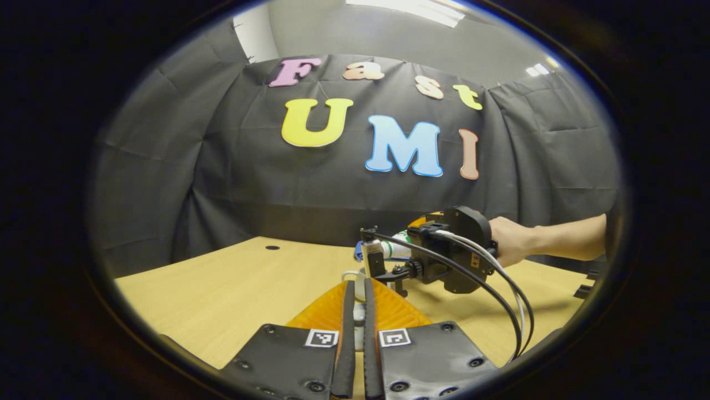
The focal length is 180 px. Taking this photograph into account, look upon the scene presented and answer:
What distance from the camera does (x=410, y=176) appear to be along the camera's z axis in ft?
2.531

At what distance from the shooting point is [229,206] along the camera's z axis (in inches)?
27.85

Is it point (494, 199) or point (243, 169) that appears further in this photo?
point (494, 199)

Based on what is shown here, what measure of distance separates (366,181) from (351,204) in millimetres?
130

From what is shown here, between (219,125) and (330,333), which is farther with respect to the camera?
(219,125)

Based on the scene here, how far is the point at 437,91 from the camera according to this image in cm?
80.5

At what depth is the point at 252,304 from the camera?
0.243 m

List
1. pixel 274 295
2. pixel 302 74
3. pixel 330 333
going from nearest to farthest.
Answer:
pixel 330 333
pixel 274 295
pixel 302 74

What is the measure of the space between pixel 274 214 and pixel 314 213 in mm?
189

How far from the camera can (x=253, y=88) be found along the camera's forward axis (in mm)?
712

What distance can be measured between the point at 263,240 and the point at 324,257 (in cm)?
33.4

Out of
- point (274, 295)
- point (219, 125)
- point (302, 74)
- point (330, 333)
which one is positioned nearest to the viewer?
point (330, 333)

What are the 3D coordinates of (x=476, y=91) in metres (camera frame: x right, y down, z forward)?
(0.928, -0.993, 0.836)

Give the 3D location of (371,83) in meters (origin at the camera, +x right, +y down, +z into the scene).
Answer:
(0.087, -0.786, 0.783)

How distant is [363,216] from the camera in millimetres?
763

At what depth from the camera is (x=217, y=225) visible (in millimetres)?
691

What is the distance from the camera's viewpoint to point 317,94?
758mm

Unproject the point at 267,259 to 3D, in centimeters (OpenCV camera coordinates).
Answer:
(-29.0, 20.0, 50.5)

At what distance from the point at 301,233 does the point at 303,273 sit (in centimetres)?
35.0

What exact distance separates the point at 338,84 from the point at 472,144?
0.852 metres

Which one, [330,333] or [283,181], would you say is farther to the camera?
[283,181]

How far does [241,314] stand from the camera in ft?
0.649

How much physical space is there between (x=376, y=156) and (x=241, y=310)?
77.6 centimetres
